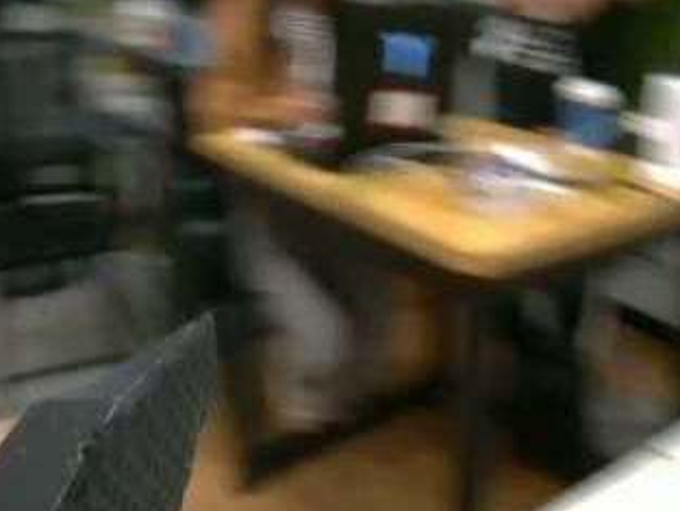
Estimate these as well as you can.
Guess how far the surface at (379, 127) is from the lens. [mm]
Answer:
About 1386mm.
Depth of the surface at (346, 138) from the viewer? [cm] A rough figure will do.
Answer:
136cm, roughly.
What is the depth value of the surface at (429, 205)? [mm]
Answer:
1234mm or so.
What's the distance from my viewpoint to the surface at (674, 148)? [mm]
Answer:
1351mm or so.
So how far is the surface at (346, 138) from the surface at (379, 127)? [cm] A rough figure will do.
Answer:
I get 7cm.
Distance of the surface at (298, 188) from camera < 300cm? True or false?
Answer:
true
